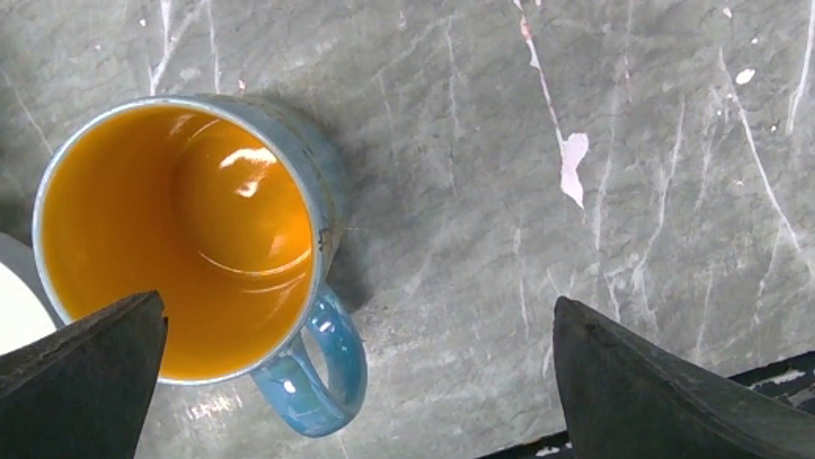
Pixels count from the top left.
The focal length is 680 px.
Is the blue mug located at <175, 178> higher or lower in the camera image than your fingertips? higher
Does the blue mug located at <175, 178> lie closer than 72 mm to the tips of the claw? no
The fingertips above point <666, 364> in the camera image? yes
